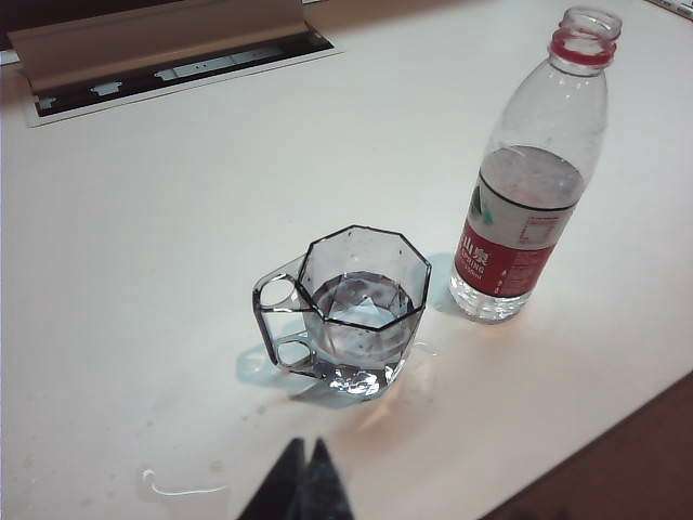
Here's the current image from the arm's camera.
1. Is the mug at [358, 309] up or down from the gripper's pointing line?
down
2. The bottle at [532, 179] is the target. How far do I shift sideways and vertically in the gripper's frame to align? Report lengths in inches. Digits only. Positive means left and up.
(-4.5, -0.9)
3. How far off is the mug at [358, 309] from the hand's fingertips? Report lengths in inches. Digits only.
10.6
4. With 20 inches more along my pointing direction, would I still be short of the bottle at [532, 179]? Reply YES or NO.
NO.
